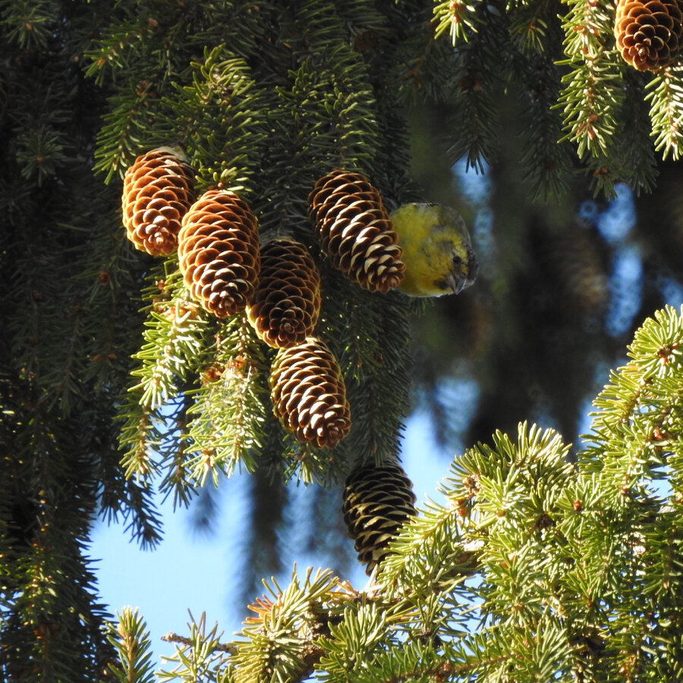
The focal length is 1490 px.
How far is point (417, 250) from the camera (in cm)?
89.1
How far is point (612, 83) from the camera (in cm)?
88.3
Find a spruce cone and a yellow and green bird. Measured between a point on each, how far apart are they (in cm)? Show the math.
Spruce cone: pixel (219, 252), depth ≈ 77.3 cm
Yellow and green bird: pixel (433, 250), depth ≈ 88.9 cm
Difference across the image ≈ 11.0 cm
Depth difference = 88.9 − 77.3 = 11.6 cm
Distance = √(difference across the image² + depth difference²) = √(11.0² + 11.6²) = 16.0 cm
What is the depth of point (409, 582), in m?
0.75
